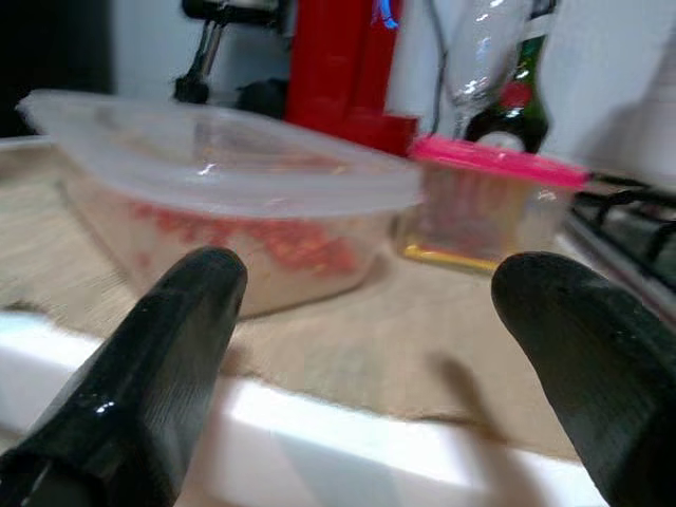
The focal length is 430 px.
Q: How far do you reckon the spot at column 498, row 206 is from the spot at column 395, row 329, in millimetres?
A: 96
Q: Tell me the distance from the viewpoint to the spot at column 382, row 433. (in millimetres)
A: 119
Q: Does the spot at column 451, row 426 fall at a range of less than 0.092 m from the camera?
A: no
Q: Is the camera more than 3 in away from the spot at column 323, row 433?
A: yes
